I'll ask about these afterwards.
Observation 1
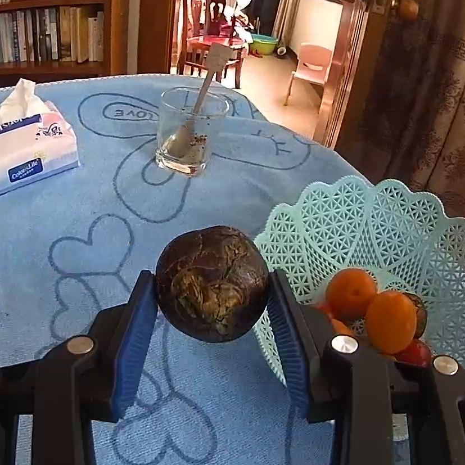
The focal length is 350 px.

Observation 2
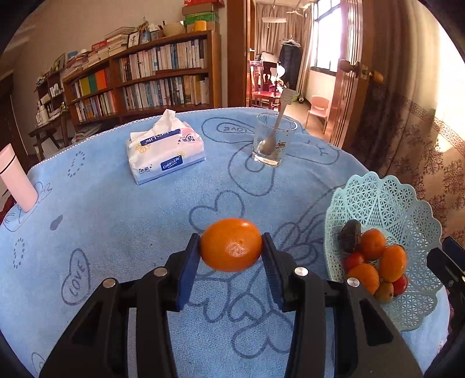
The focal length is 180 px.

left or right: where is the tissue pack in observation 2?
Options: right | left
left
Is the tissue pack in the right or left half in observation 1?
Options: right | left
left
